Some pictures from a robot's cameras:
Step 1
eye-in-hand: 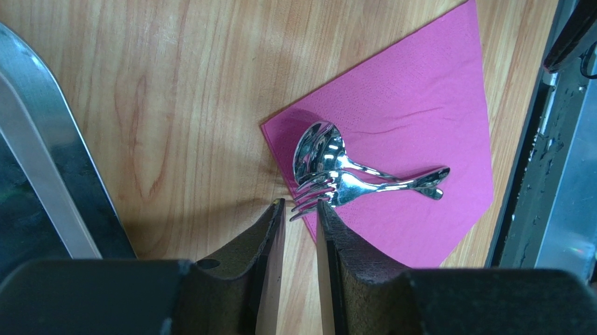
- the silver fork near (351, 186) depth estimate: 18.0 cm
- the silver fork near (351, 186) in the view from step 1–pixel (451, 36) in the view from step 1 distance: 13.9 cm
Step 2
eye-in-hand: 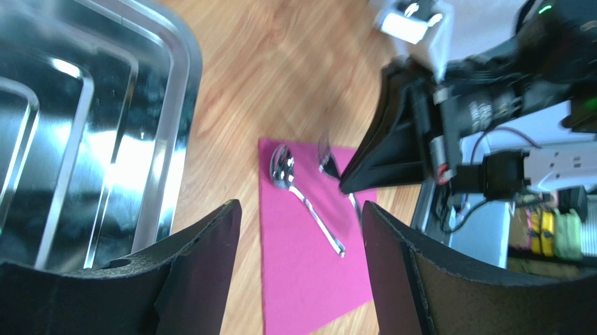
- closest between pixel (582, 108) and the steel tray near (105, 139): the steel tray near (105, 139)
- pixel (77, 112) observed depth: 18.4 cm
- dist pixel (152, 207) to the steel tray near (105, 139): 5.3 cm
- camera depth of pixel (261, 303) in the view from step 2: 27.5 cm
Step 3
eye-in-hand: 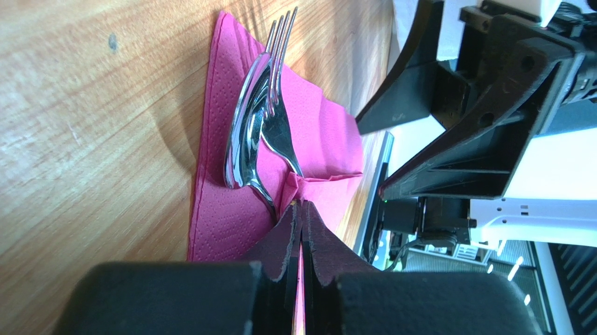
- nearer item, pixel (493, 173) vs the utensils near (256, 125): the utensils near (256, 125)
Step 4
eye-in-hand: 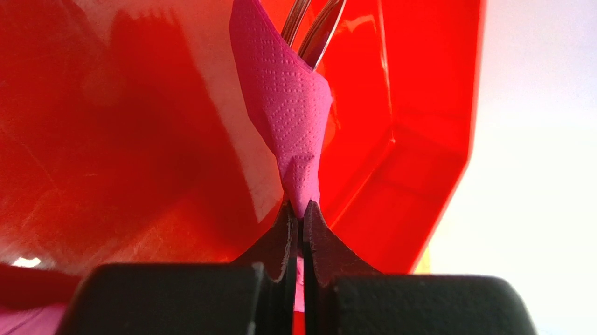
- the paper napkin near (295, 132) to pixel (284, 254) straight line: 4.5 cm
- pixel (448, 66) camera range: 24.7 cm
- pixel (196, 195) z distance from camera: 15.8 cm
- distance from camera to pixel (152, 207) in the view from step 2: 20.8 cm
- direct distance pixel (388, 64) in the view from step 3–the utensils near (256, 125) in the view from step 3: 43.1 cm
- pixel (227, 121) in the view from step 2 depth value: 26.1 cm
